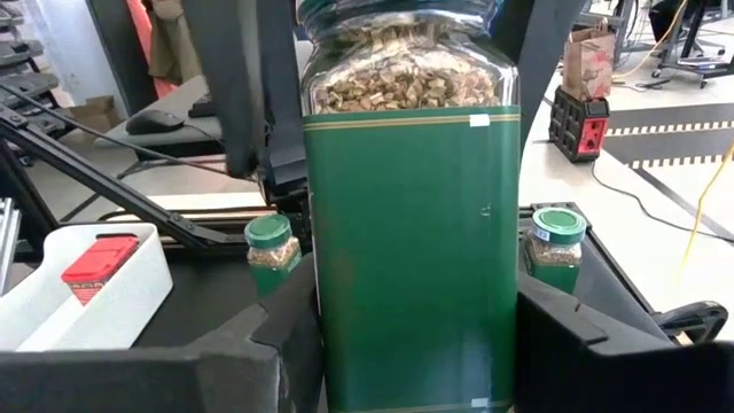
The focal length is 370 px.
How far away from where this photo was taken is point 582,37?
7.007ft

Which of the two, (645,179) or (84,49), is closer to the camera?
(645,179)

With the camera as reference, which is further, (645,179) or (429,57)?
(645,179)

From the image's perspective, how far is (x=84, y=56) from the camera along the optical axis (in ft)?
11.038

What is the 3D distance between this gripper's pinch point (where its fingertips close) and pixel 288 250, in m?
0.282

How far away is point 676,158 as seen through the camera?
2.255m

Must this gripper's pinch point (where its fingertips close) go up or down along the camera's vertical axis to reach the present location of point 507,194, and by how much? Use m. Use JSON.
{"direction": "up", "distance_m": 0.021}

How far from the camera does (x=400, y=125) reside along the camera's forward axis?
7.1cm

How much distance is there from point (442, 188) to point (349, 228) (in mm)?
20

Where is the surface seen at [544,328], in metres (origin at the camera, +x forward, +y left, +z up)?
(0.072, -0.034, -0.023)

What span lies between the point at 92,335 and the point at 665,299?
1.800 meters

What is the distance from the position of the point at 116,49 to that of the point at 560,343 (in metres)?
3.217

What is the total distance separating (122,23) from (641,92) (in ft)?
13.883

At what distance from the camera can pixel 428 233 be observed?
74 millimetres

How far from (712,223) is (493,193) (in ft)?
7.678

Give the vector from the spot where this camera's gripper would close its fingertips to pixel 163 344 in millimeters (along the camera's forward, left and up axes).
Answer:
(280, 230, -125)

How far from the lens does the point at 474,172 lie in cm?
7.3

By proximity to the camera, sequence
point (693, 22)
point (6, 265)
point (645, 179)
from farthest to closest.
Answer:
point (693, 22), point (645, 179), point (6, 265)

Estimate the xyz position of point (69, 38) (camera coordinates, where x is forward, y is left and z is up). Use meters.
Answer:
(3.282, 2.700, 1.524)

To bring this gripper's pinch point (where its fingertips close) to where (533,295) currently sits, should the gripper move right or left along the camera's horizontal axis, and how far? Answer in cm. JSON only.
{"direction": "right", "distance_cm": 2.4}

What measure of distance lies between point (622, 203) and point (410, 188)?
7.521ft

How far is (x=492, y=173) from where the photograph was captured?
0.073 meters

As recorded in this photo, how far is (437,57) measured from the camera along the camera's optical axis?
0.235 feet

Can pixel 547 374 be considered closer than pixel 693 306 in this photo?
Yes

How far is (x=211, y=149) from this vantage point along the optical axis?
0.749 metres

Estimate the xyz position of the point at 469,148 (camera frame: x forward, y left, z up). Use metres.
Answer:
(0.072, -0.019, 0.012)

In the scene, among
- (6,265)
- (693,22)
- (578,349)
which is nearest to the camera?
(578,349)
